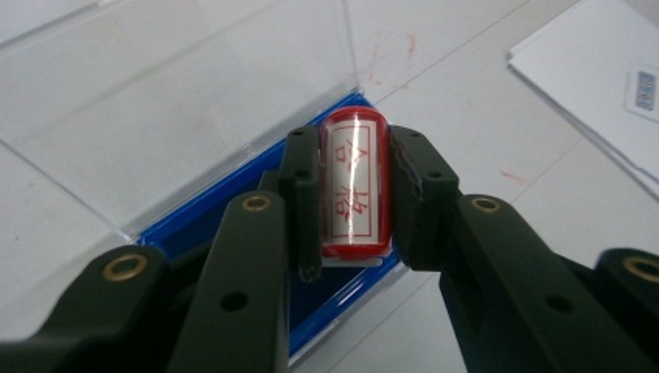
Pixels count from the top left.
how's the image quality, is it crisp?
Not really, it's somewhat soft and grainy, though the main shapes are clear.
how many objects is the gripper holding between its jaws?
just one
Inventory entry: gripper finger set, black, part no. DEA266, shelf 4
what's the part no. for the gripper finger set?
DEA266
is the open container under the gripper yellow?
No, the container is blue.
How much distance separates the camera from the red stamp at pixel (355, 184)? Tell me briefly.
I'd say 10.4 centimetres.
